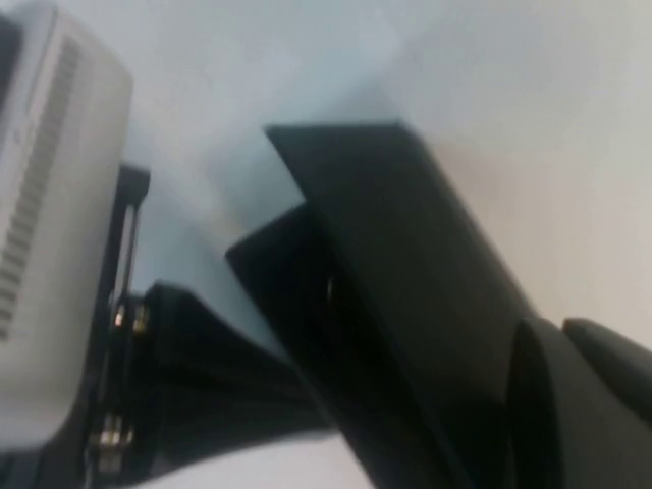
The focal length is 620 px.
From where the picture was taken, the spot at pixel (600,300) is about 0.230 meters away.
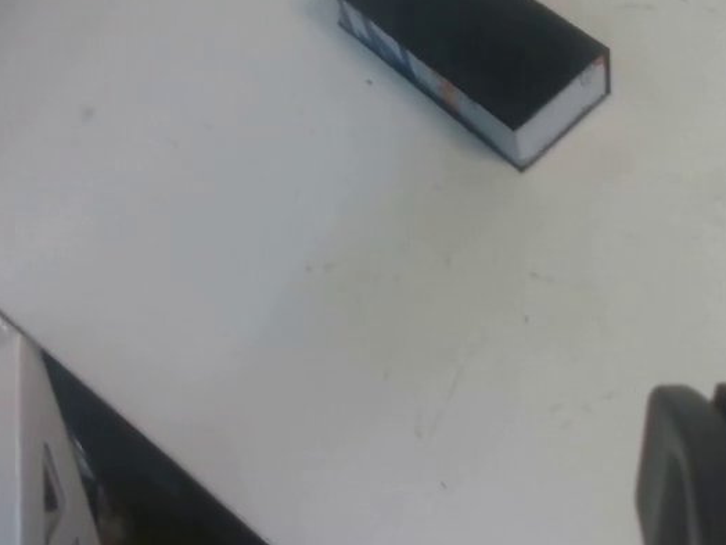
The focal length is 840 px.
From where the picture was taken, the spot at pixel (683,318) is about 0.402 meters away.
